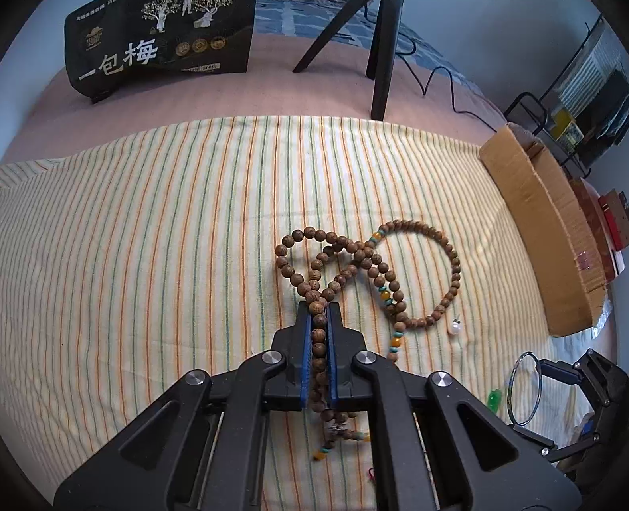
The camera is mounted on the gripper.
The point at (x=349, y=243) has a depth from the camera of 14.1 cm.
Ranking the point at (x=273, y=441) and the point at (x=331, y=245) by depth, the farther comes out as the point at (x=331, y=245).
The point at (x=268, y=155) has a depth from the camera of 16.9 cm.
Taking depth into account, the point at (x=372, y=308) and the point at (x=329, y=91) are 23.7 cm apart.
